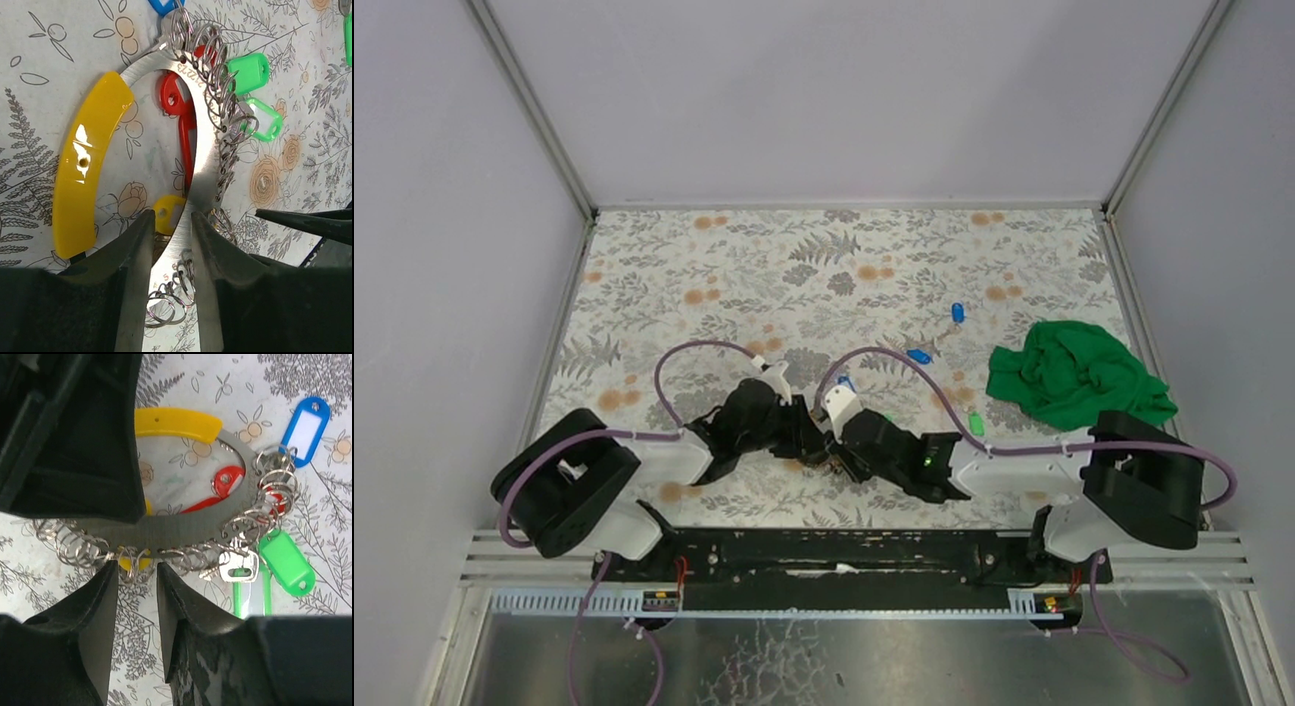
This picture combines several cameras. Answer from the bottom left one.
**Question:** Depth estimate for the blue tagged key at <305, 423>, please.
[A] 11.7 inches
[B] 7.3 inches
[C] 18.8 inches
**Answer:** [B]

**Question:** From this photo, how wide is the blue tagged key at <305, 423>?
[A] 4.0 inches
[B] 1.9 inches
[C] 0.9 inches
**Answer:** [C]

